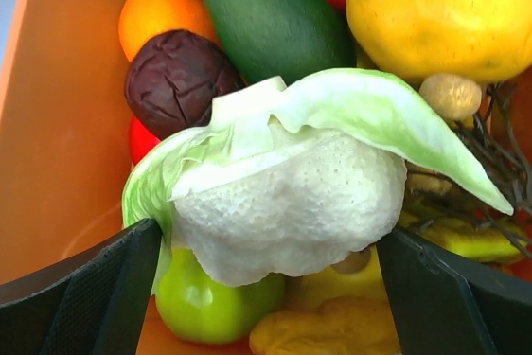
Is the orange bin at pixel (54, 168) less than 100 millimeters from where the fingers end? No.
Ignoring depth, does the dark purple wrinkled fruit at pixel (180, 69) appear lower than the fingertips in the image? No.
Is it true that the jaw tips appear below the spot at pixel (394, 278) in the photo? No.
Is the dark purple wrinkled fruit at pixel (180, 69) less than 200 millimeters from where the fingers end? Yes.
